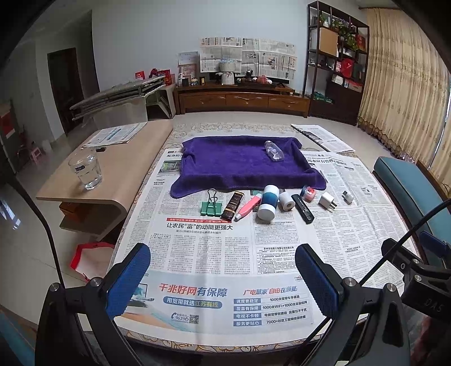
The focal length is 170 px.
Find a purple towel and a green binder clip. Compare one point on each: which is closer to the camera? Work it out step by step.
Purple towel: pixel (223, 163), depth ≈ 48.7 cm
Green binder clip: pixel (210, 207), depth ≈ 36.0 cm
Depths: 36.0 < 48.7
Closer: green binder clip
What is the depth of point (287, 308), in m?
0.217
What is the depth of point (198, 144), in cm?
52.8
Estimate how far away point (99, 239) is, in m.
0.465
